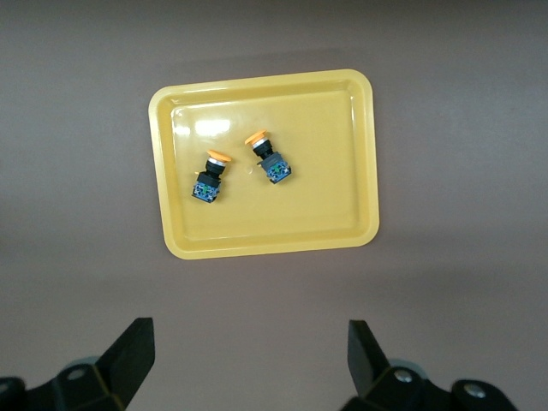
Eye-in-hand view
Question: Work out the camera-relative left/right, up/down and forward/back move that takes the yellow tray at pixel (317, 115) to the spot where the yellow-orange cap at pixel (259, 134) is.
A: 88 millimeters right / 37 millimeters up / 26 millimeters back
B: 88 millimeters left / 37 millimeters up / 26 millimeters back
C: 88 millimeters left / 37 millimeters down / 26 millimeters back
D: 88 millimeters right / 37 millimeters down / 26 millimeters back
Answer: C: 88 millimeters left / 37 millimeters down / 26 millimeters back

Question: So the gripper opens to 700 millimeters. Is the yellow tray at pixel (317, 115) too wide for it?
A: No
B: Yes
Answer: A: No

